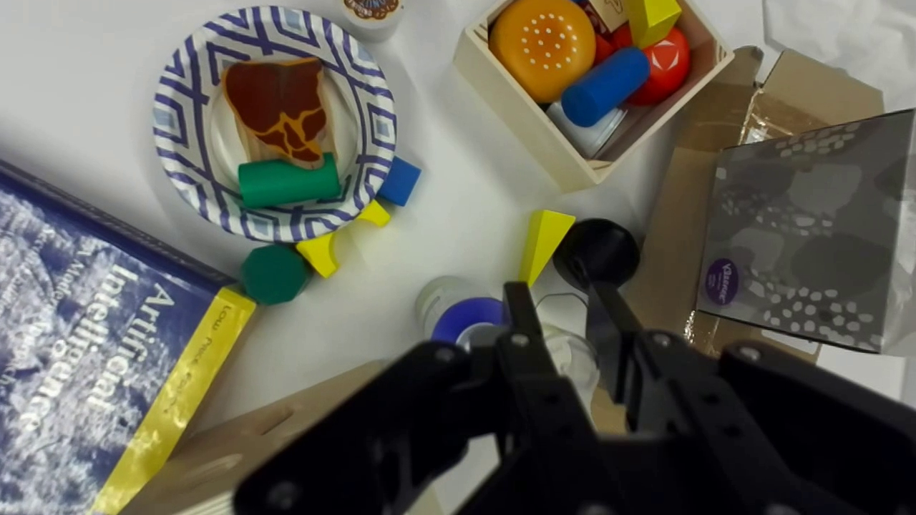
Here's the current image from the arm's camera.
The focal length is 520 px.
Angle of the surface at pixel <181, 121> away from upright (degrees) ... 25°
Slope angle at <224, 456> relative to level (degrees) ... 88°
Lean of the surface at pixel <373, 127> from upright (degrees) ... 26°
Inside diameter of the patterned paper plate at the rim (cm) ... 14cm
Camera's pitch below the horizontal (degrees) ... 81°
